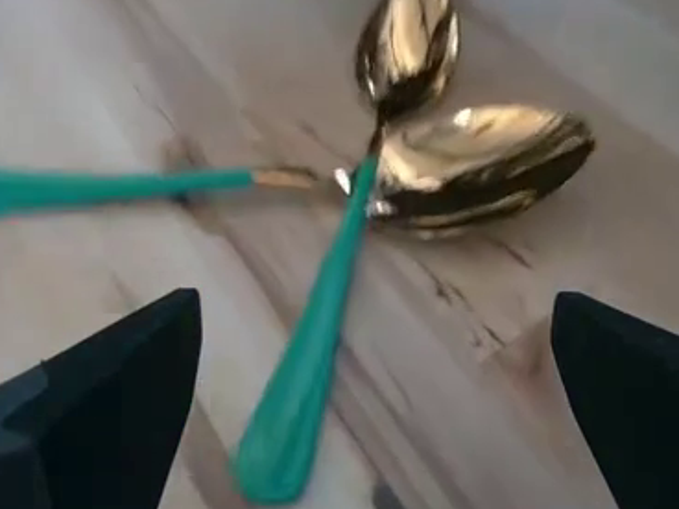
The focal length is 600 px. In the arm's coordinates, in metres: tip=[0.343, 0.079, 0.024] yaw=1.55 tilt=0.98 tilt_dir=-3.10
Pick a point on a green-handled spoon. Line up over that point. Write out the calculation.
Green-handled spoon: pixel (408, 43)
Where the gripper would land: (385, 391)
Offset right in the image ≈ 0.013 m
Offset up in the image ≈ 0.107 m
Image right, in the arm's axes = (cos(yaw), sin(yaw)) = (cos(1.55), sin(1.55)) = (0.021, 1.000)
Image up, in the arm's axes = (-sin(yaw), cos(yaw)) = (-1.000, 0.021)
Move = offset right × image right + offset up × image up = 0.013 × (0.021, 1.000) + 0.107 × (-1.000, 0.021) = (-0.107, 0.015) m
Goal = tip + move = (0.343, 0.079) + (-0.107, 0.015) = (0.236, 0.094) m
Length of the move = √((-0.107)² + 0.015²) = 0.108 m
Already lined up (within 0.02 m)? 0.108 ≥ 0.02, so no
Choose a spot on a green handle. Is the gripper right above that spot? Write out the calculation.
Green handle: pixel (277, 447)
Where the gripper would land: (385, 391)
Offset right in the image ≈ -0.025 m
Offset up in the image ≈ -0.014 m
Image right, in the arm's axes = (cos(yaw), sin(yaw)) = (cos(1.55), sin(1.55)) = (0.021, 1.000)
Image up, in the arm's axes = (-sin(yaw), cos(yaw)) = (-1.000, 0.021)
Move = offset right × image right + offset up × image up = -0.025 × (0.021, 1.000) + (-0.014) × (-1.000, 0.021) = (0.013, -0.025) m
Goal = tip + move = (0.343, 0.079) + (0.013, -0.025) = (0.356, 0.054) m
Length of the move = √(0.013² + (-0.025)²) = 0.028 m
Lined up (within 0.02 m)? 0.028 ≥ 0.02, so no
